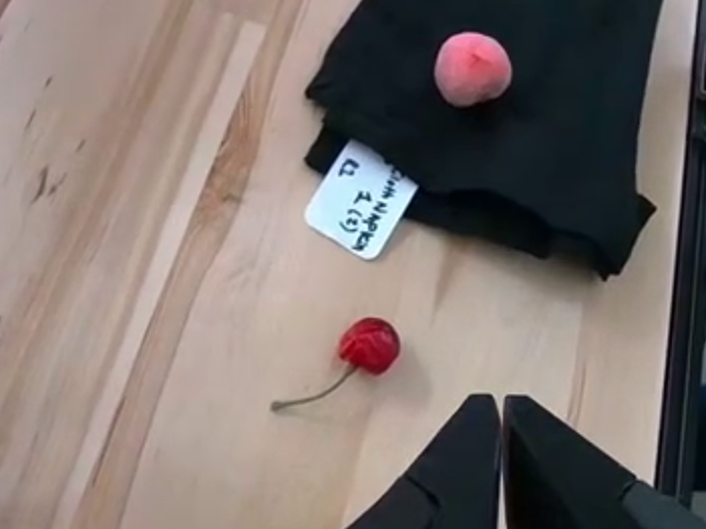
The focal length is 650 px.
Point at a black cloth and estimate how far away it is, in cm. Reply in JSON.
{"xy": [519, 161], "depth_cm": 29.4}
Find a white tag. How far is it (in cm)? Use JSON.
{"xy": [363, 196], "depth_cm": 28.0}
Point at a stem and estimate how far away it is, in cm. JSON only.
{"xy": [278, 403], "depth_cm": 25.1}
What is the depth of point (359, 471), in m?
0.256
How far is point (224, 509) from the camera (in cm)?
23.5
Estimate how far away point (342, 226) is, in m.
0.276
